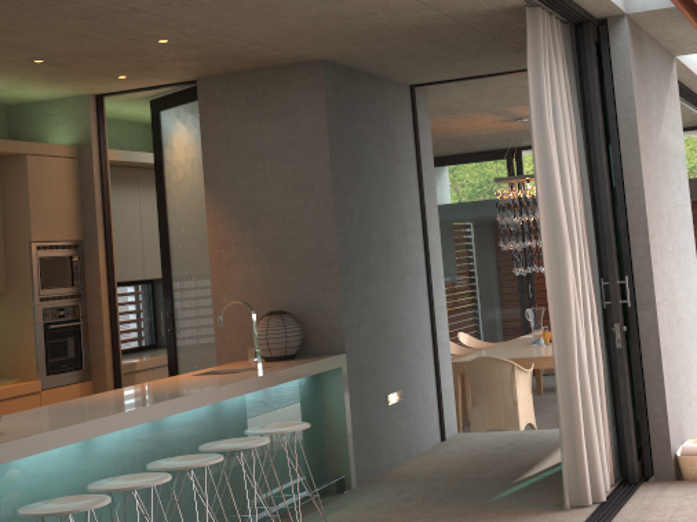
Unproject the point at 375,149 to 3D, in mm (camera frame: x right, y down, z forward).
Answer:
(205, -851, 9271)

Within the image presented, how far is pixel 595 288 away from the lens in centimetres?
768

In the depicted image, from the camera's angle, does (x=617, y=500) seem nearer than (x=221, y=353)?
Yes

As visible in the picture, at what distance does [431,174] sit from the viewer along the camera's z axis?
34.2ft

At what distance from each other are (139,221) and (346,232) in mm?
2475

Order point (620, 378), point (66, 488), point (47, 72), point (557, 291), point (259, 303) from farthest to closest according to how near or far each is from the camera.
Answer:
1. point (259, 303)
2. point (47, 72)
3. point (620, 378)
4. point (557, 291)
5. point (66, 488)

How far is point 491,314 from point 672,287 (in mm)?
9137

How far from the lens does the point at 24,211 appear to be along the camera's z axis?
8.76m

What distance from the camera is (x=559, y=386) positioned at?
710cm

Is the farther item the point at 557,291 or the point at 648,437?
the point at 648,437

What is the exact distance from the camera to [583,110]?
7.80 meters

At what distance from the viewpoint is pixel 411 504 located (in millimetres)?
7678

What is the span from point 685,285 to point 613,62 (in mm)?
2056

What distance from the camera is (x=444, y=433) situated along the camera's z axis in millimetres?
10123

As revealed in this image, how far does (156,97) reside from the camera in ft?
31.8

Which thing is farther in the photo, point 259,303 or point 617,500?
point 259,303

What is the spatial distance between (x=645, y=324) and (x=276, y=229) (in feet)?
8.74

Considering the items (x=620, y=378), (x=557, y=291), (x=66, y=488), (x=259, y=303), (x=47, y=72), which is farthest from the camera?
(x=259, y=303)

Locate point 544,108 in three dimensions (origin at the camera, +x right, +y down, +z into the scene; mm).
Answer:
(1159, -901, 7092)

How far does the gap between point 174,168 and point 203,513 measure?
132 inches

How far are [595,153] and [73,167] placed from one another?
3963mm

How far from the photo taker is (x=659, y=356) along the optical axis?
7.62 metres

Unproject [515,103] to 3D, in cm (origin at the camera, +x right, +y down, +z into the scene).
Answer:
(167, -156, 1200)
